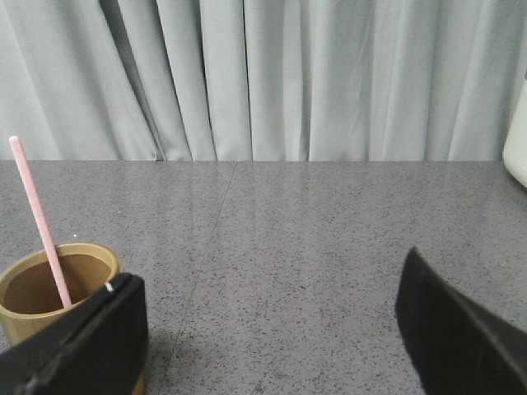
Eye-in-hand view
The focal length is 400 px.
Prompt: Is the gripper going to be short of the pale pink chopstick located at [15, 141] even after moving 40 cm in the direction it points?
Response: No.

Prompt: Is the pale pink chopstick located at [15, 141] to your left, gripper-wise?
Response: Yes.

